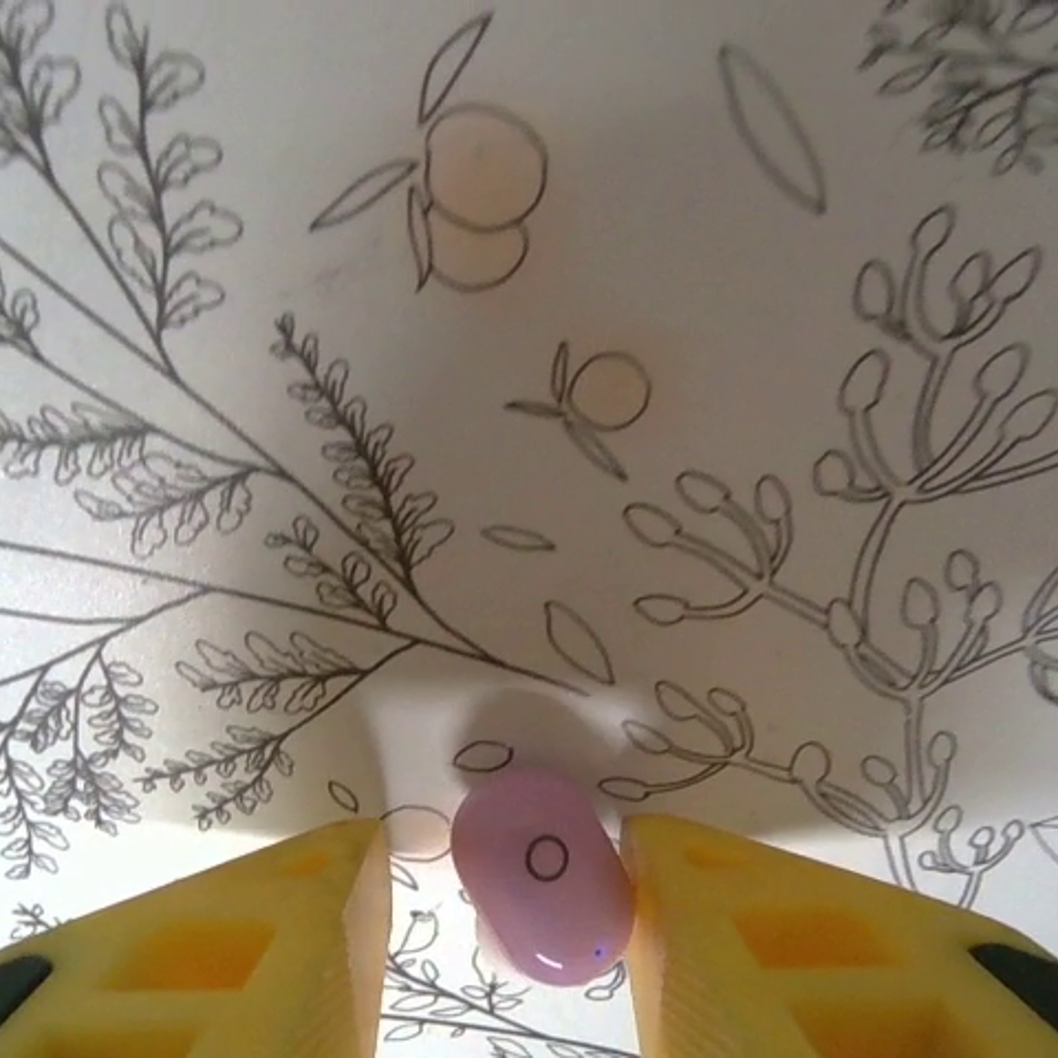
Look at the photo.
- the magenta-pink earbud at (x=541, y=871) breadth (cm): 1.7
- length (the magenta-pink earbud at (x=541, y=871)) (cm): 2.5
